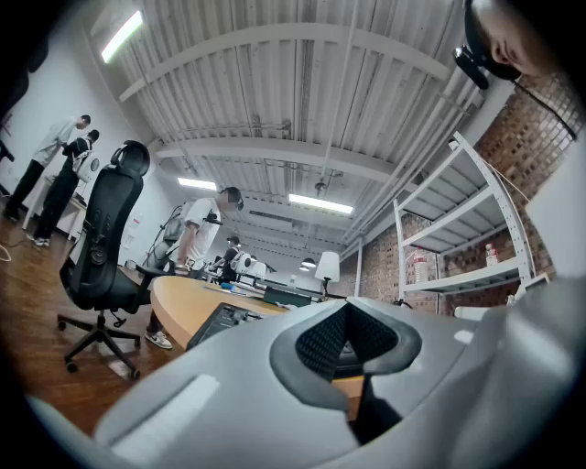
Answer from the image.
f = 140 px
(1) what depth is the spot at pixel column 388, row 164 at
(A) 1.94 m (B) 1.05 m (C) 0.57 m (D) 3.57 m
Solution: A
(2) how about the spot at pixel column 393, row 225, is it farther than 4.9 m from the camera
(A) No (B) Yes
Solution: A
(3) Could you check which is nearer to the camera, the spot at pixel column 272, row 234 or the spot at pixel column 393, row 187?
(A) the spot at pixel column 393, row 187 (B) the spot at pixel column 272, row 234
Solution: A
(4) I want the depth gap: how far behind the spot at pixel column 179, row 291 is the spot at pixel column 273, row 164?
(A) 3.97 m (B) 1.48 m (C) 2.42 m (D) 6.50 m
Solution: C
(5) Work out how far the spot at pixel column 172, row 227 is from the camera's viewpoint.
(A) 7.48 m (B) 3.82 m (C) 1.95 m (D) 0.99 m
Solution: D
